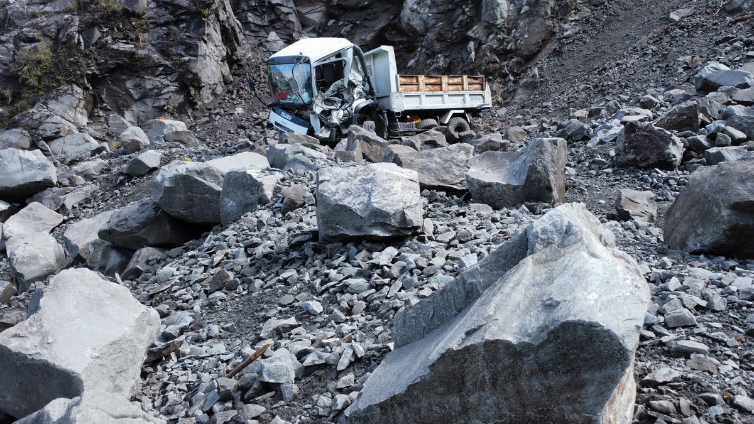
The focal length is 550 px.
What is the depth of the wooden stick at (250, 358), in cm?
337.1
